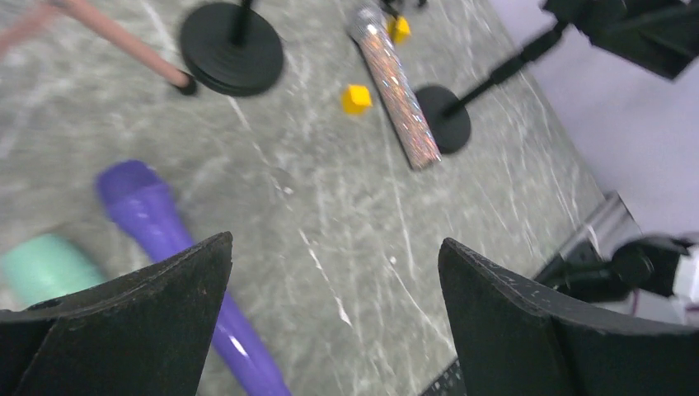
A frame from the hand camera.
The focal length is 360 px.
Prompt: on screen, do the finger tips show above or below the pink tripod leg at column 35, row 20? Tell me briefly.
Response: In the frame, the finger tips are below the pink tripod leg at column 35, row 20.

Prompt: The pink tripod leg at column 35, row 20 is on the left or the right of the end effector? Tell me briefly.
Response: Left for the pink tripod leg at column 35, row 20.

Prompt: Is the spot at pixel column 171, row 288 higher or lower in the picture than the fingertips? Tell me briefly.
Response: In the picture, the spot at pixel column 171, row 288 appears lower than the fingertips.

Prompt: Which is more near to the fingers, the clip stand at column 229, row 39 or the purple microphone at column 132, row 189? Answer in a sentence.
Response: The purple microphone is the nearer one.

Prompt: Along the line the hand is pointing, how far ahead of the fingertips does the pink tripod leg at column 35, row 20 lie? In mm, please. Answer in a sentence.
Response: That'd be 125 millimeters.

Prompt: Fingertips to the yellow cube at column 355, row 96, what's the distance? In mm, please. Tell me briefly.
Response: Something like 310 millimeters.

